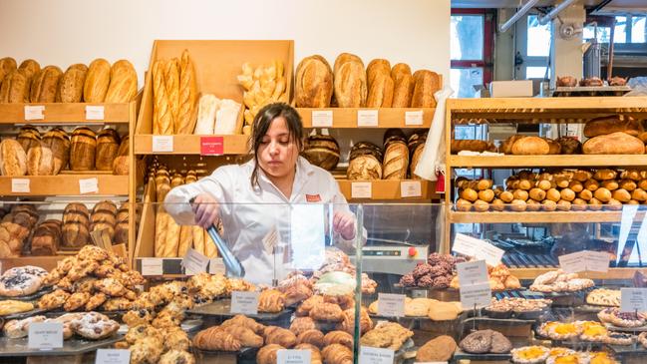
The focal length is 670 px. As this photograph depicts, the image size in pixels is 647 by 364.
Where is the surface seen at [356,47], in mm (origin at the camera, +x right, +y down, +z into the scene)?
(196, -803, 4004)

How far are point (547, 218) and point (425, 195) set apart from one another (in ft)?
2.88

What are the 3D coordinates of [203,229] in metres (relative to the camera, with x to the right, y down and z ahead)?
(-0.39, 0.16, 2.21)

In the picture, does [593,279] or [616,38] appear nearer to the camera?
[593,279]

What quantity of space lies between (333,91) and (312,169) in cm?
81

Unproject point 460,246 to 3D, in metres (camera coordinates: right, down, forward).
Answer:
(0.44, 0.21, 2.17)

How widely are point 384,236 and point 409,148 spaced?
1.66 m

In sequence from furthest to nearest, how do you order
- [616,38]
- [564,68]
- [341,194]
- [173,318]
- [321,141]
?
1. [616,38]
2. [564,68]
3. [321,141]
4. [341,194]
5. [173,318]

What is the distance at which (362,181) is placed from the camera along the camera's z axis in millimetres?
3562

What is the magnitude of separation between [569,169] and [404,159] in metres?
0.91

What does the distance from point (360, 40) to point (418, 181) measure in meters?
0.98

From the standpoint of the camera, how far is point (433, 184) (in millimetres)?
3586

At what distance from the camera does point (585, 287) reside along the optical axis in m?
2.17

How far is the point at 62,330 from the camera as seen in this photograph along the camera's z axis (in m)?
1.82

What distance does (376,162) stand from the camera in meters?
3.66

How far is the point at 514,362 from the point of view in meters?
1.81

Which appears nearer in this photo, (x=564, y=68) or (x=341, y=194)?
(x=341, y=194)

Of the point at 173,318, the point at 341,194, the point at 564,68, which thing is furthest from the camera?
the point at 564,68

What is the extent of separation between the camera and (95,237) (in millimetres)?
2197

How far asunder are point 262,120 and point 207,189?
0.40m

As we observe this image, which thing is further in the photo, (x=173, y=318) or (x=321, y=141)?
(x=321, y=141)

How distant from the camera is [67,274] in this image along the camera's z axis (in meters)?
2.04

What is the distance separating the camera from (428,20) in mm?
4023
